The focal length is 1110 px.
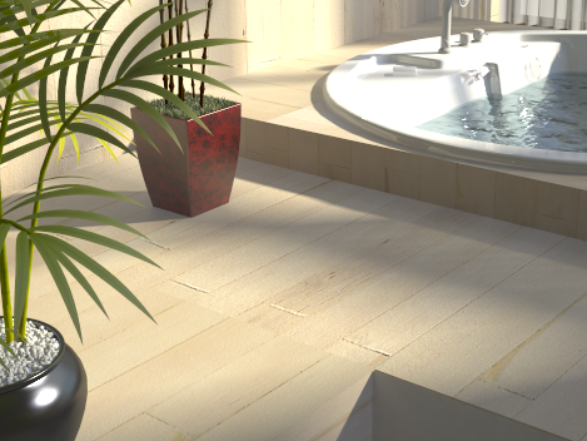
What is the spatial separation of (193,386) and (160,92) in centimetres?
70

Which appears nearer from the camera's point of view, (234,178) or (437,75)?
(234,178)

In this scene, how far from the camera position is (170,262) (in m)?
2.54

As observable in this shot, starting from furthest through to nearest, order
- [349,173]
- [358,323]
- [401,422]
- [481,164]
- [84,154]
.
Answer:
[84,154] > [349,173] > [481,164] > [358,323] > [401,422]

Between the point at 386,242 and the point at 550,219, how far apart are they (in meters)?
0.40

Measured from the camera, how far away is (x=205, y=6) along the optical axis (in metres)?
3.48

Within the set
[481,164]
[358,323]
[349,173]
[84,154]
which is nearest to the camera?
[358,323]

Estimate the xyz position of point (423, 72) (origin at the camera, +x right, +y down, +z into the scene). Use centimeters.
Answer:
(43, -49, 367)

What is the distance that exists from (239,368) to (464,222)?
891 mm

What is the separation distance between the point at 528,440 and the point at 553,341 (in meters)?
0.32

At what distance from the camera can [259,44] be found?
3717 mm

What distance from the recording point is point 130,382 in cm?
203

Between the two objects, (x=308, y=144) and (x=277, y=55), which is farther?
(x=277, y=55)

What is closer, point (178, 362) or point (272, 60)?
point (178, 362)

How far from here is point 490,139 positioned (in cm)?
331

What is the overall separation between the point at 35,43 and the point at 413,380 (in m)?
0.99

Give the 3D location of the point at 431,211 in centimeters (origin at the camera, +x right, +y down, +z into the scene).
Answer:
(35, -2, 282)

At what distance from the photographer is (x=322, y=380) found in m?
2.03

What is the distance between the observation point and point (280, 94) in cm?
343

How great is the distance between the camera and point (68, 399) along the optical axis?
161cm

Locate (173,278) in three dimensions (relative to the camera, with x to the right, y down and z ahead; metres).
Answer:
(-0.27, 0.13, 2.45)

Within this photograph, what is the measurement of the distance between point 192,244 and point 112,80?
82cm

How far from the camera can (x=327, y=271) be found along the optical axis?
2476 mm
